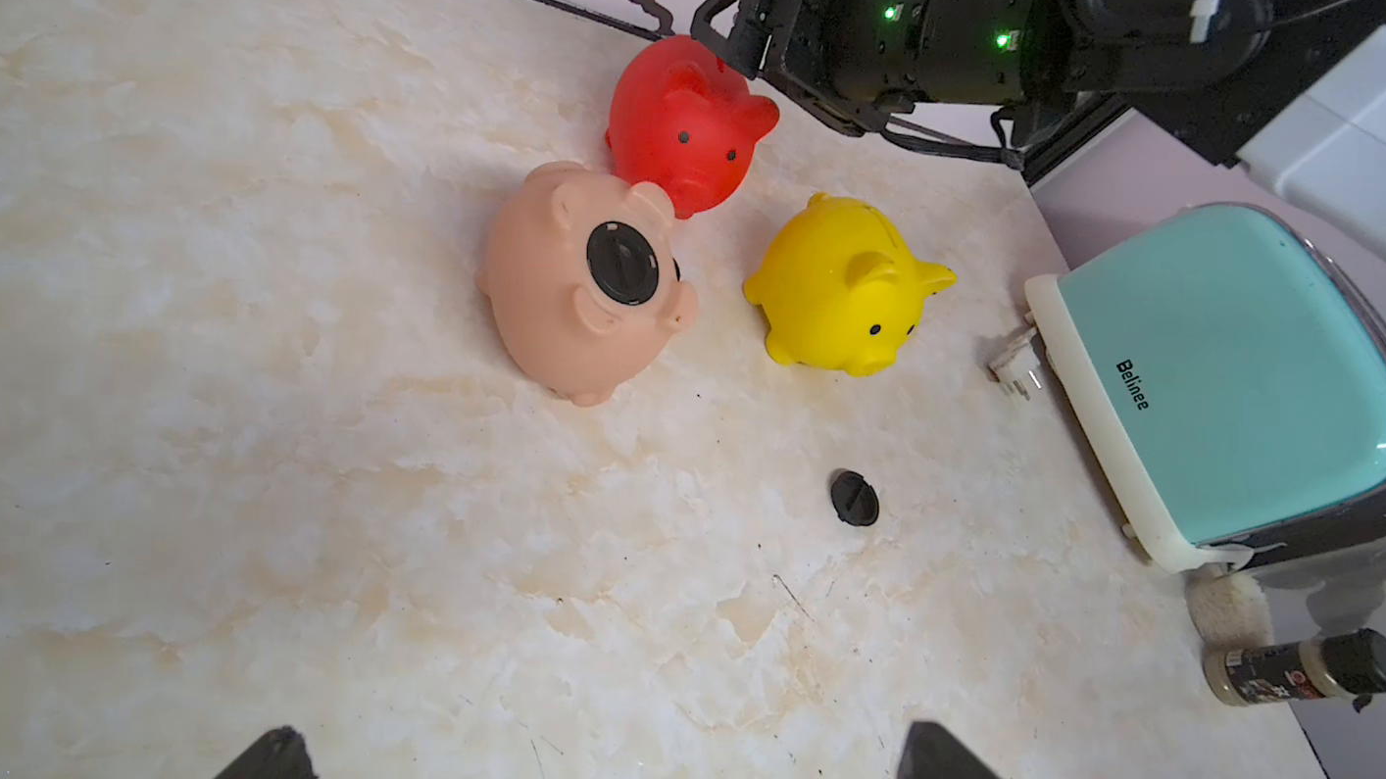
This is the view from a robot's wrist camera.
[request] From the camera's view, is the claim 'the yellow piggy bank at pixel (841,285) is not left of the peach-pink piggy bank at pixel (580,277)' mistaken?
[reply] No.
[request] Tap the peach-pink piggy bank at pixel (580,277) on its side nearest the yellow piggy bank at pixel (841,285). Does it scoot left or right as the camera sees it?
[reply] Left.
